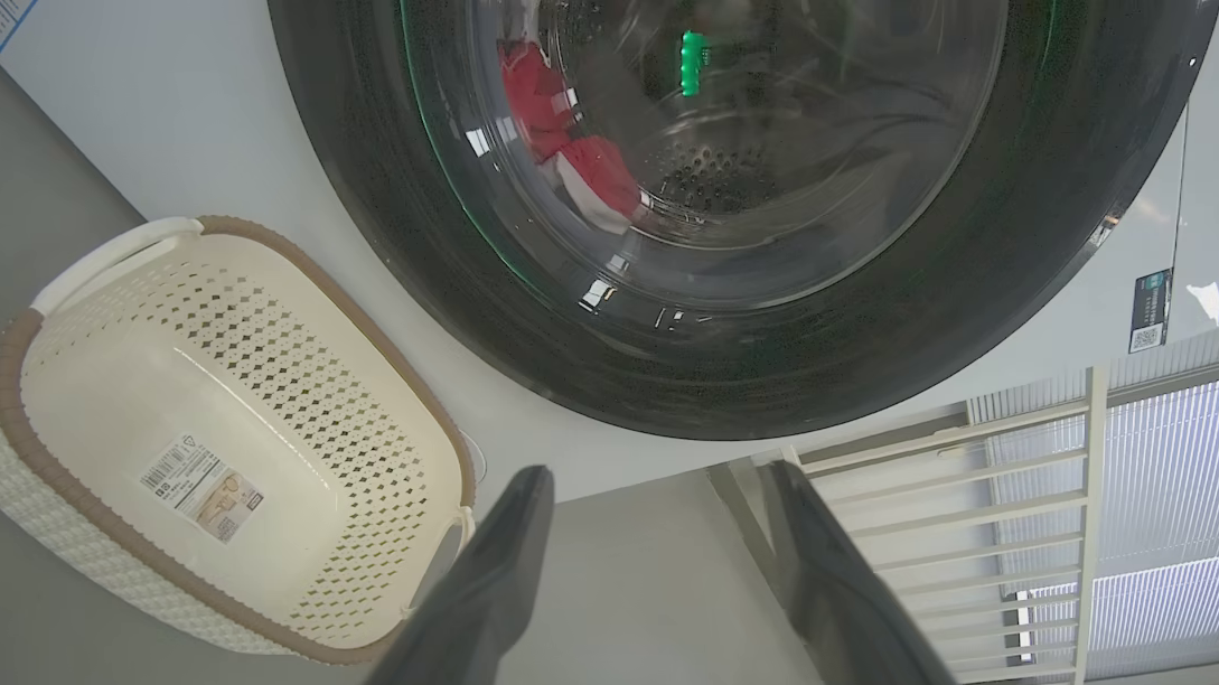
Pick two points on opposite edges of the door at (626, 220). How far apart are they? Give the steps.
Physical size ≈ 47.3 cm
Endpoints: (355, 220), (1119, 220)
Apparent size = 1119 - 355 = 764 px
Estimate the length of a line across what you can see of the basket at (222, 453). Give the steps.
Physical size ≈ 24.4 cm
Endpoints: (117, 594), (344, 291)
Apparent size = sqrt((344 - 117)^2 + (594 - 291)^2) = 379 px
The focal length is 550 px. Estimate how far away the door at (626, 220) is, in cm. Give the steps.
Depth = focal length * physical size / apparent size = 550 * 47.3 / 764 = 34.1 cm
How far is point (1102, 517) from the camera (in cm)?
160.9
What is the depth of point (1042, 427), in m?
1.47
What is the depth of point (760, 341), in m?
0.40
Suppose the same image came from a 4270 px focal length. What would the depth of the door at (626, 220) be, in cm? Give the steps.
Depth = focal length * physical size / apparent size = 4270 * 47.3 / 764 = 264.4 cm
